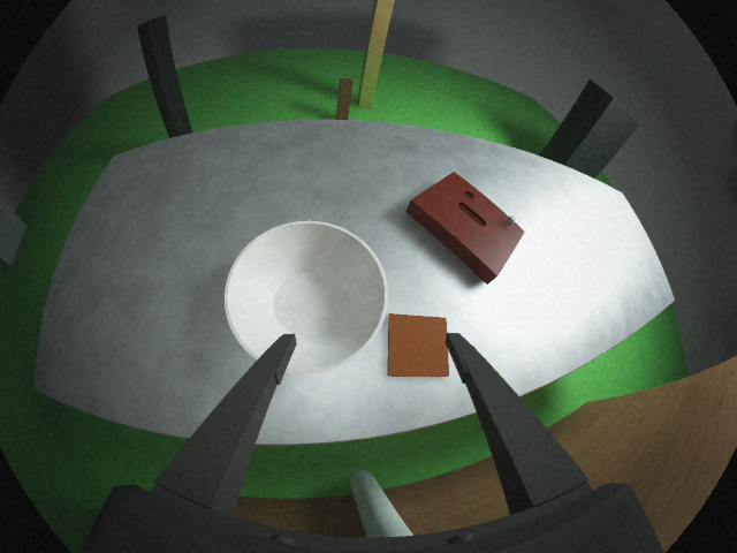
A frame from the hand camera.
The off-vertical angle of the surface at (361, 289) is 44 degrees.
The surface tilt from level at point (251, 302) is 46 degrees.
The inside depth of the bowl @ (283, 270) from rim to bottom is 4.2 cm.
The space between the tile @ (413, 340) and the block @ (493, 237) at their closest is 9.0 cm.
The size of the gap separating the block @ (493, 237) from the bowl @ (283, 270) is 11.7 cm.
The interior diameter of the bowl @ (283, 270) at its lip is 16.1 cm.
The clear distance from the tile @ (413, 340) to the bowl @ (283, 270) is 3.5 cm.
